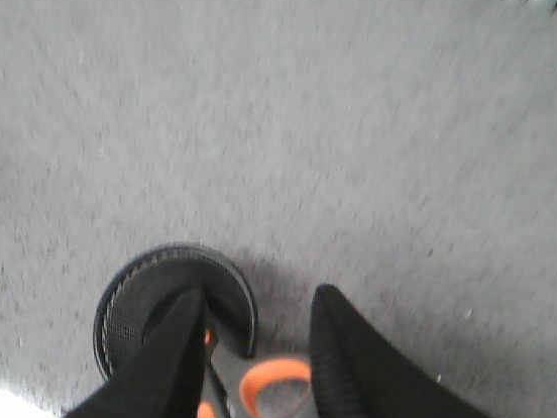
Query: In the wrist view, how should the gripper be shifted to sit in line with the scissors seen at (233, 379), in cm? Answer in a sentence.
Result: Depth aside, aligning with the scissors seen at (233, 379) needs a move of 1.1 cm left and 9.2 cm down.
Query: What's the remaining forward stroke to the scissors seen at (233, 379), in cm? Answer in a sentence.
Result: Moving straight along its axis, the tool tip reaches the level of the scissors seen at (233, 379) after 8.8 cm.
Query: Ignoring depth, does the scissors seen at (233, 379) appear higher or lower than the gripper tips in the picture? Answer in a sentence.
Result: The scissors seen at (233, 379) is lower in the picture.
